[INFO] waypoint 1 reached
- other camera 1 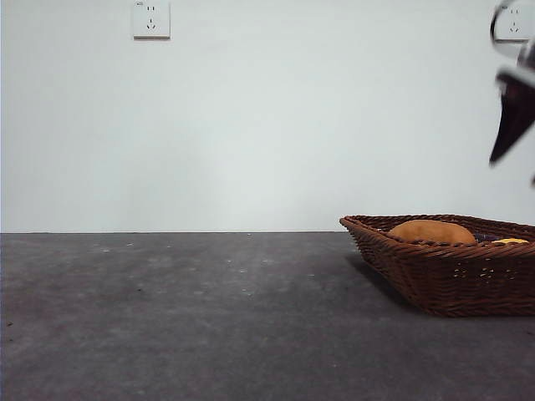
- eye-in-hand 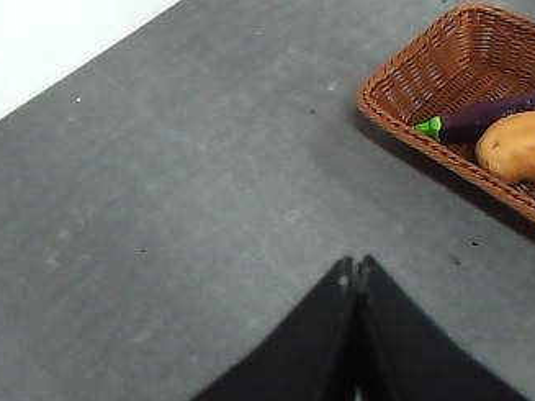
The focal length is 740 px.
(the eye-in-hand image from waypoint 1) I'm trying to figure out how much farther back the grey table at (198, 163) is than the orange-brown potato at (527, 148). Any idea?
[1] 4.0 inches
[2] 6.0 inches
2
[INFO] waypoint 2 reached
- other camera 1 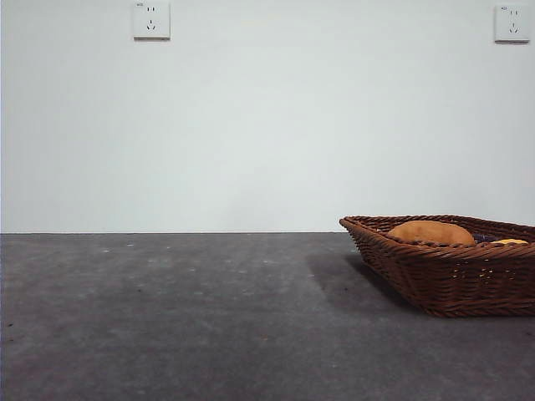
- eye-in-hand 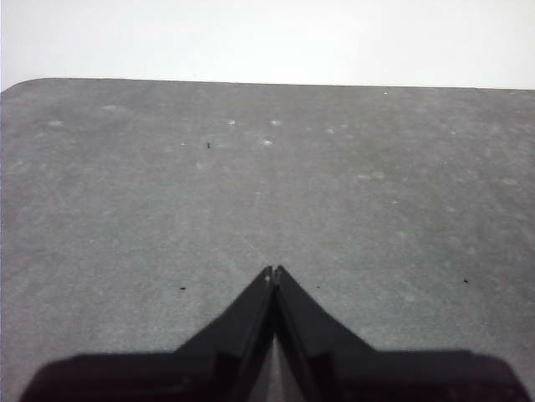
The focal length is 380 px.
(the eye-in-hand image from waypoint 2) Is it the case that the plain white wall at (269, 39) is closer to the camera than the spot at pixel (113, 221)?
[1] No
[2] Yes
1
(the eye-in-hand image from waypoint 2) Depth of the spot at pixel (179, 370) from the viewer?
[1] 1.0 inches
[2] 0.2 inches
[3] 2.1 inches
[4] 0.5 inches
3
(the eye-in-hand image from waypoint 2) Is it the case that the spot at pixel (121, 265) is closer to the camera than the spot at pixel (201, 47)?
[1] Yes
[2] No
1
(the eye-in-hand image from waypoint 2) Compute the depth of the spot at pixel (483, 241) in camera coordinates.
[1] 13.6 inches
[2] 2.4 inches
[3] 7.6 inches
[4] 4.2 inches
1
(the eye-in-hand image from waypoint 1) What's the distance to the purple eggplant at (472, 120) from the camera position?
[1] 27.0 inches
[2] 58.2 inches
1
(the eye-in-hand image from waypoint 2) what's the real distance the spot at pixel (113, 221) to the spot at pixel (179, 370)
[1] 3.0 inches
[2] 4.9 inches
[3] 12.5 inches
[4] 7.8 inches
3
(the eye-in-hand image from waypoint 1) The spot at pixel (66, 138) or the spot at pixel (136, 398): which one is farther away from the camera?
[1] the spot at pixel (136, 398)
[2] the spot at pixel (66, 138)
2
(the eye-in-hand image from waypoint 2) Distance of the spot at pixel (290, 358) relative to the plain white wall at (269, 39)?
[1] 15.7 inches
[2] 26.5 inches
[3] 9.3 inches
2
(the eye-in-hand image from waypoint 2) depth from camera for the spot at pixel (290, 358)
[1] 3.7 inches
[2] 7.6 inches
1
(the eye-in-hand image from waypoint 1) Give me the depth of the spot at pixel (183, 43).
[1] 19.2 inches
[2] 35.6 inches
2
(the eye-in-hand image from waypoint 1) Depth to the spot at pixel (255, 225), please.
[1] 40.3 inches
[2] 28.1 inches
2
